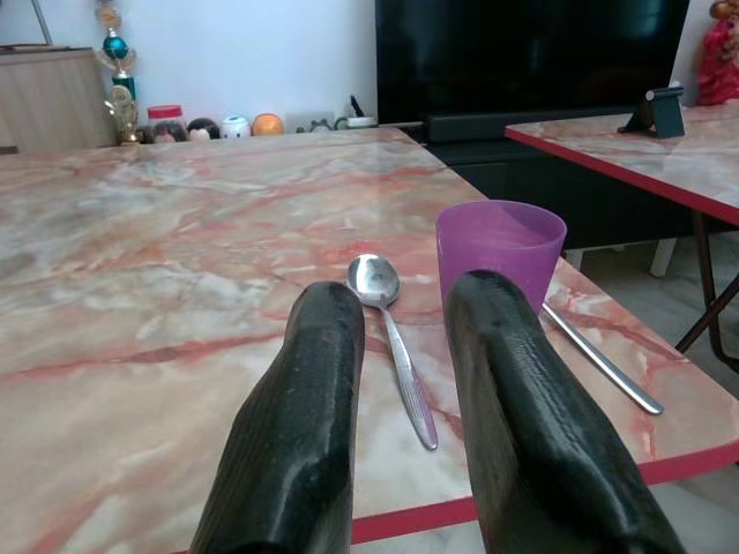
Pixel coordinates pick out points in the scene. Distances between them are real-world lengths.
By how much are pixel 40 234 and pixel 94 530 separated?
0.43 metres

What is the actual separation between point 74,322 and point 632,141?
846mm

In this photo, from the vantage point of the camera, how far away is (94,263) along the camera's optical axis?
0.44 m

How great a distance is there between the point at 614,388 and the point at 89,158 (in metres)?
0.91

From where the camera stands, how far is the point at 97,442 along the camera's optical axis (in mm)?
243

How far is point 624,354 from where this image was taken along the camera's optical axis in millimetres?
290

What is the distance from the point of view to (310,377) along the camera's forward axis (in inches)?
2.67

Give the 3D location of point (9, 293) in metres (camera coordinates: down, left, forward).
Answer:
(0.015, 0.308, 0.392)

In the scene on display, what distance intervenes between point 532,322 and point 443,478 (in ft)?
0.53

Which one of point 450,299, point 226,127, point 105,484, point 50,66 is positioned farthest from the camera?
point 226,127

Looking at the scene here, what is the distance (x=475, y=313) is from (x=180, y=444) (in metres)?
0.21

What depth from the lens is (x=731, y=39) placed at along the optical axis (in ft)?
5.06

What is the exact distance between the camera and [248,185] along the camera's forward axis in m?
0.65

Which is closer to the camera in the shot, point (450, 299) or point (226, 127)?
point (450, 299)

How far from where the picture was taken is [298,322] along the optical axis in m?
0.09

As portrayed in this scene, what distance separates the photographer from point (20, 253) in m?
0.47

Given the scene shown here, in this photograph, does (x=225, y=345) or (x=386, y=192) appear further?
(x=386, y=192)

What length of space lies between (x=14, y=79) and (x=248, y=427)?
1.25 m

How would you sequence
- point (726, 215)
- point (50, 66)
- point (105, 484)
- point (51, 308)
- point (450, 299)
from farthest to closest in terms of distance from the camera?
1. point (50, 66)
2. point (726, 215)
3. point (51, 308)
4. point (105, 484)
5. point (450, 299)

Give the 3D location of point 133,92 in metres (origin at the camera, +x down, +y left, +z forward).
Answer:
(-0.574, 0.746, 1.445)

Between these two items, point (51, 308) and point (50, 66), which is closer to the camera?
point (51, 308)

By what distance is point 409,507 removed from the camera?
205 millimetres

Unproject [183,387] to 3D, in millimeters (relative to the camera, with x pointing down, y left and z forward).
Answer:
(67, 114, 279)
